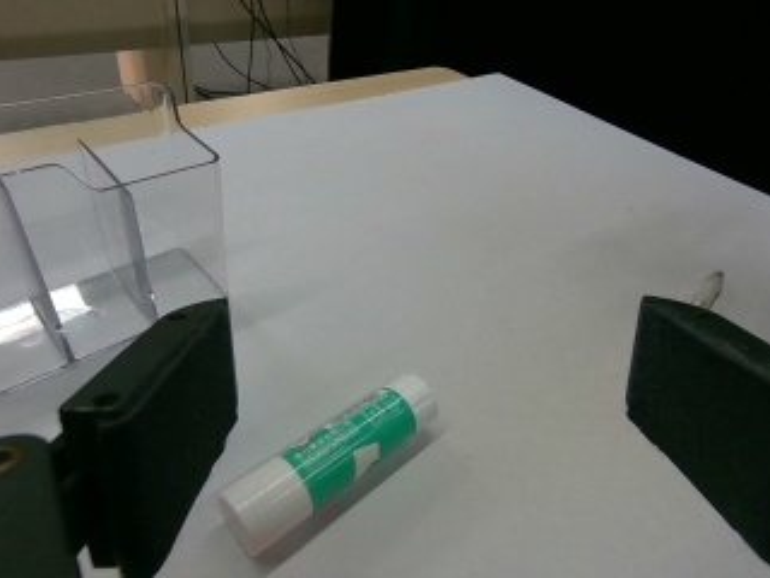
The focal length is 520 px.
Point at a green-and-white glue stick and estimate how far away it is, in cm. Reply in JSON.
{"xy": [328, 478], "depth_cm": 19.8}
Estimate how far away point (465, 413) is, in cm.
25.5
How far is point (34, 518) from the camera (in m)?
0.050
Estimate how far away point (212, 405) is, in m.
0.084
